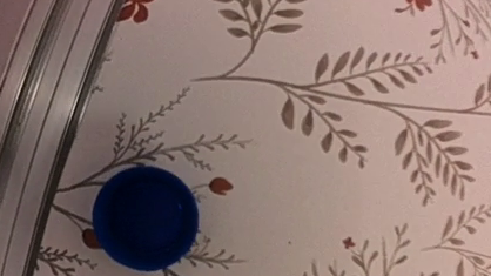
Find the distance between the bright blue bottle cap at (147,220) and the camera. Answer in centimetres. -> roughly 11.8 centimetres
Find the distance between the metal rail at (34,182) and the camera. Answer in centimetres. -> roughly 13.0 centimetres
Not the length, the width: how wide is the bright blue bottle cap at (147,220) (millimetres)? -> roughly 31 millimetres
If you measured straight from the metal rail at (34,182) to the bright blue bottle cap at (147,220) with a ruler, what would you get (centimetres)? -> roughly 4.4 centimetres
